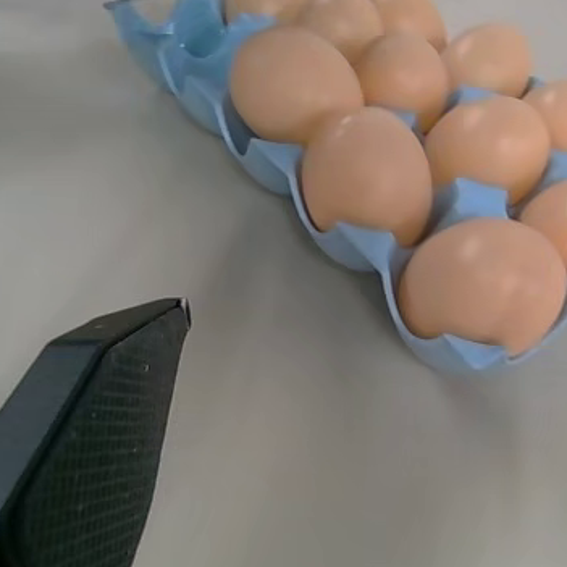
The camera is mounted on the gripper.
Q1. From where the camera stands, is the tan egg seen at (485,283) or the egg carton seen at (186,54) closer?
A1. The tan egg

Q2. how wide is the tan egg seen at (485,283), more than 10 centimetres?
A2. No

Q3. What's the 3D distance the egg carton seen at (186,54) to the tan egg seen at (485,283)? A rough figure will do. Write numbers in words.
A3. Seventeen centimetres

